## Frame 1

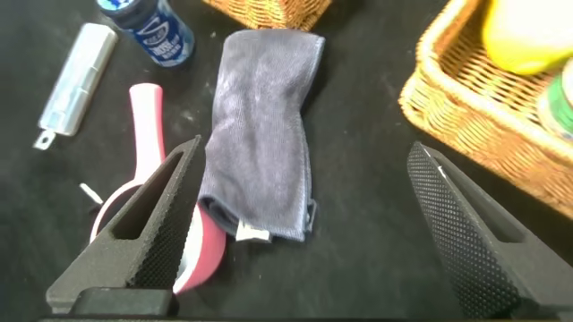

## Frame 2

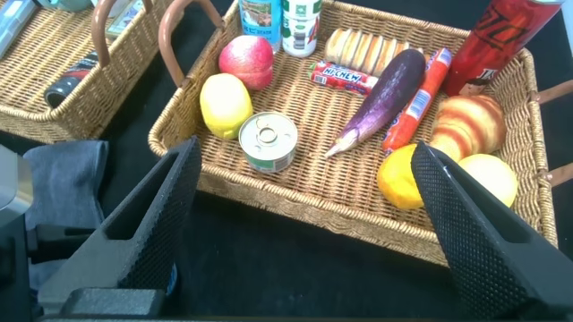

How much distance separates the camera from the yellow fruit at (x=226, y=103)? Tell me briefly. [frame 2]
The depth is 334 millimeters.
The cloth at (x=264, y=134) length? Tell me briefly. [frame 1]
I'd say 179 millimeters.
